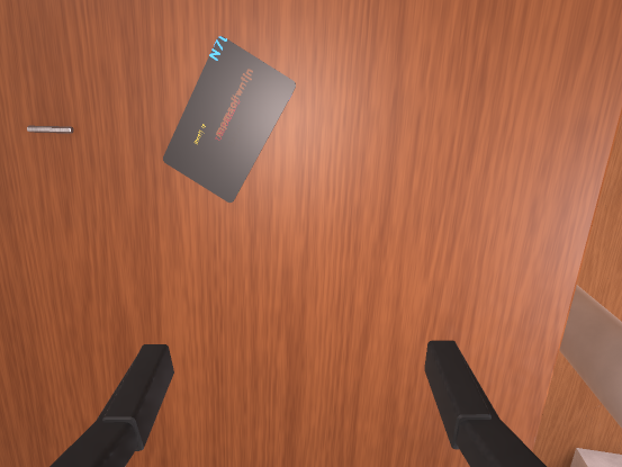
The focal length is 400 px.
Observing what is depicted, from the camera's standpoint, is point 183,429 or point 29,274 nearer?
point 29,274

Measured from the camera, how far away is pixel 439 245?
0.822 ft

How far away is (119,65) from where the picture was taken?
246 millimetres

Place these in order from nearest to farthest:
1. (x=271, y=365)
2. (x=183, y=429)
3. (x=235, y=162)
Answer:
(x=235, y=162)
(x=271, y=365)
(x=183, y=429)

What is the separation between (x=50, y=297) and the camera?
304 millimetres

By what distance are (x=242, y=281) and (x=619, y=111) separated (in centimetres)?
24.0

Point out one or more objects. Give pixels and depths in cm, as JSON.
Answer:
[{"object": "card", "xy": [227, 119], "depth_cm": 24.6}]

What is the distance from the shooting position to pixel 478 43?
217 millimetres

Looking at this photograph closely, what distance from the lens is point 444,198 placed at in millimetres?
242

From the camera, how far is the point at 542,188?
23.3cm

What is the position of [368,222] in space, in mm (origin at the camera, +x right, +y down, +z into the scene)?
(36, -7, 253)

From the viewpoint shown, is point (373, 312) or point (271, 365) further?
point (271, 365)

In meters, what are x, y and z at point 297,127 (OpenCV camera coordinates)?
(-0.008, -0.064, 0.242)

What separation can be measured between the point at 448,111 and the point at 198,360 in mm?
242

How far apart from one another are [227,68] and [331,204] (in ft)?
0.336

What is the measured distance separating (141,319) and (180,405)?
3.08 inches

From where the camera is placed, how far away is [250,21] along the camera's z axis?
0.229 m

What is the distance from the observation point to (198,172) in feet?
0.846
